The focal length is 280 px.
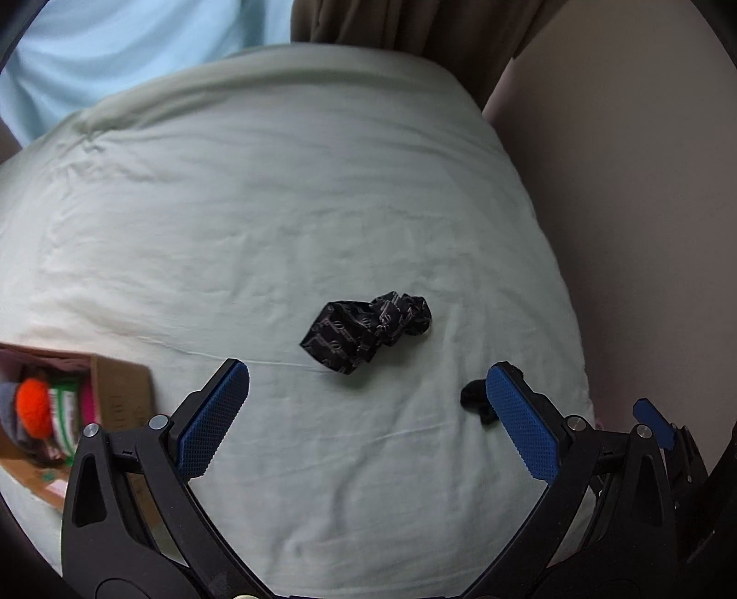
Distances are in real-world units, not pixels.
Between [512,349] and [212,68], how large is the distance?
2.146ft

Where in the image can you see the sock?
(475,399)

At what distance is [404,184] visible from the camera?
1.172 ft

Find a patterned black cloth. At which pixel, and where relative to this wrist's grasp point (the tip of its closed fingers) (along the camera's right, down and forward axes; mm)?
(369, 332), offset (0, 8, 109)

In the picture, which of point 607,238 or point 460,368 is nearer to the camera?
point 460,368

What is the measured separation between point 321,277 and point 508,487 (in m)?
0.332

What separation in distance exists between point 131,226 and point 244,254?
18.2 centimetres

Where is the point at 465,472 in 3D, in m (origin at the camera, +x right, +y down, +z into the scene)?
(0.104, 0.204, 0.241)

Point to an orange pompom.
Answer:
(32,408)

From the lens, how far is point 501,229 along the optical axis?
0.362 metres

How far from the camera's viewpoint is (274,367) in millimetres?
257

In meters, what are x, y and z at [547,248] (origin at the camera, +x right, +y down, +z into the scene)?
(0.269, -0.052, 0.364)

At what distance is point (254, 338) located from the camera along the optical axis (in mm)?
262

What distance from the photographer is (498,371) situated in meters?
0.097

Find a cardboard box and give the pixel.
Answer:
(115, 383)

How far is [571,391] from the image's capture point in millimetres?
293

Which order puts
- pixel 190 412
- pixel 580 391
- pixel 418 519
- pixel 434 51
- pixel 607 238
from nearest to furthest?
pixel 190 412 < pixel 418 519 < pixel 580 391 < pixel 607 238 < pixel 434 51

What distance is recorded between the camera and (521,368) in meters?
0.294

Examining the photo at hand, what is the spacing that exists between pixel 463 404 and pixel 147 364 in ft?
1.122

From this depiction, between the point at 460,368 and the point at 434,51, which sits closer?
the point at 460,368

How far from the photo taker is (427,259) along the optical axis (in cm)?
32.4
